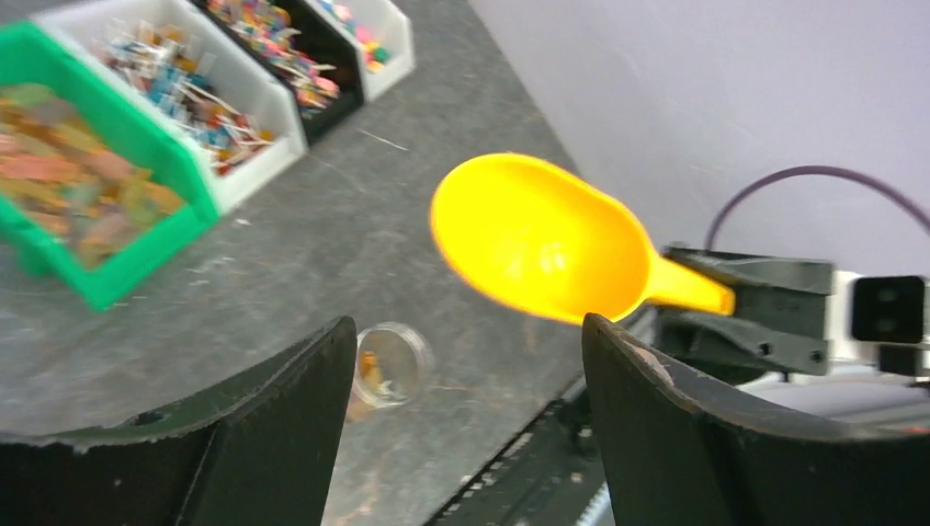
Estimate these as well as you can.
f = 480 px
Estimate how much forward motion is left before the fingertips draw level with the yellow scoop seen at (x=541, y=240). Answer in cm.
The gripper's remaining advance to be level with the yellow scoop seen at (x=541, y=240) is 5.3 cm.
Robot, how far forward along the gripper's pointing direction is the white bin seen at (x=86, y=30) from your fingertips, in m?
The approach-axis offset between the TCP and the white bin seen at (x=86, y=30) is 0.303 m.
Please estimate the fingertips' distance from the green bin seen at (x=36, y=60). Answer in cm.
The green bin seen at (x=36, y=60) sits 41.9 cm from the gripper's fingertips.
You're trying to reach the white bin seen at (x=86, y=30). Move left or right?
Horizontally, the white bin seen at (x=86, y=30) is offset from the gripper to the left.
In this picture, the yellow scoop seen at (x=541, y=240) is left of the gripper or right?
From the hand's current position, the yellow scoop seen at (x=541, y=240) is to the right.
